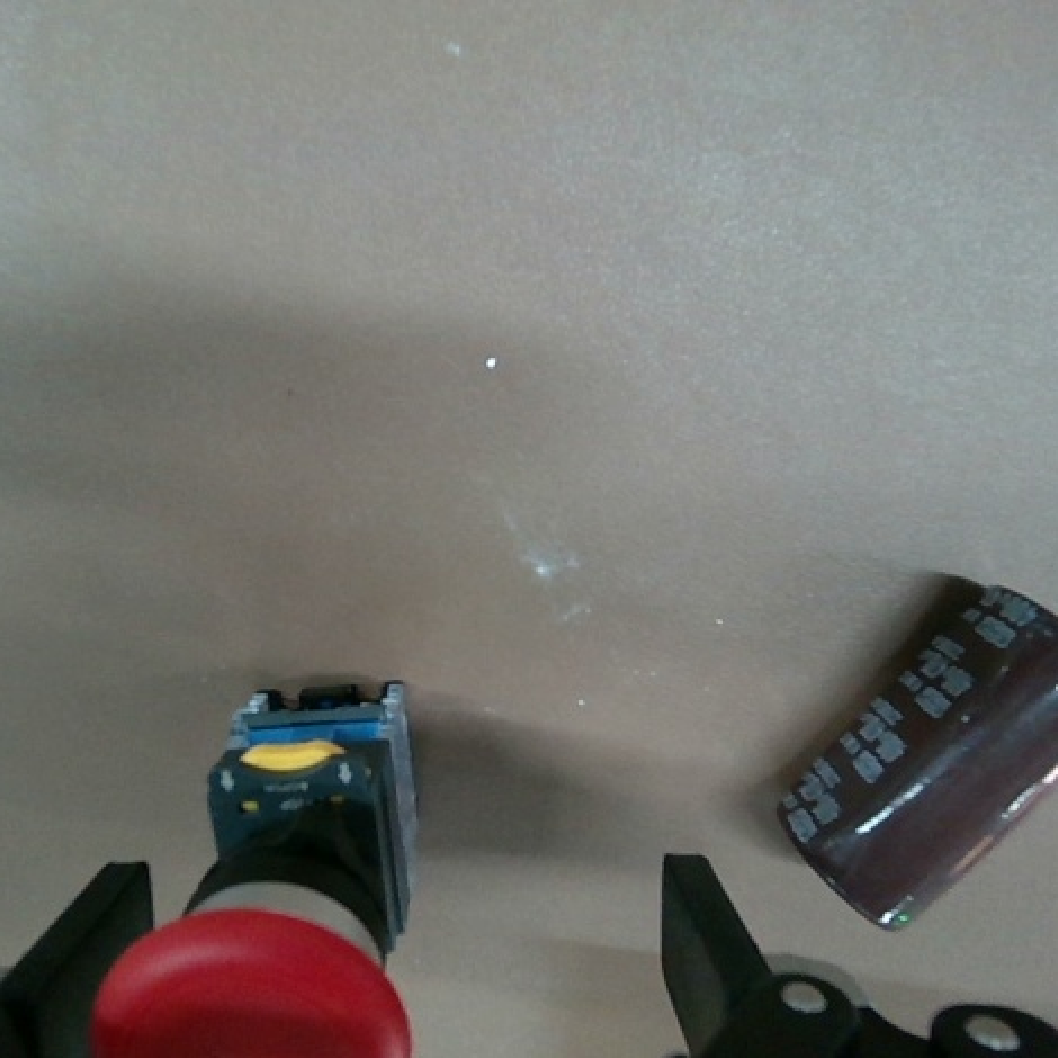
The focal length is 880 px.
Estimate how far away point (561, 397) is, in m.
0.156
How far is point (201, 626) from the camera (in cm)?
16.8
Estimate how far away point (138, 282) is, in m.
0.151
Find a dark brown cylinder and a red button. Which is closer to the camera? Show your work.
Dark brown cylinder: at (966, 757), depth ≈ 15.1 cm
Red button: at (259, 1027), depth ≈ 9.9 cm
Comparison: 9.9 < 15.1
Closer: red button
